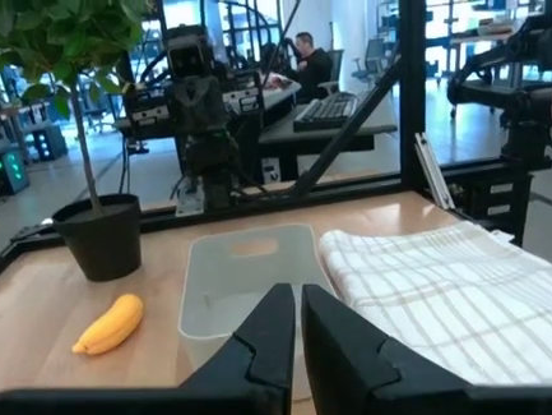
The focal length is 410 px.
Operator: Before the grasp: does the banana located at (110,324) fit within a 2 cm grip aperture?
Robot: nope
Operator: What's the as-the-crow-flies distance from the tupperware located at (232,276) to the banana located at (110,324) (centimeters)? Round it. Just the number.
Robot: 14
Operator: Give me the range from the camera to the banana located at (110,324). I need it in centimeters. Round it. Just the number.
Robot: 43
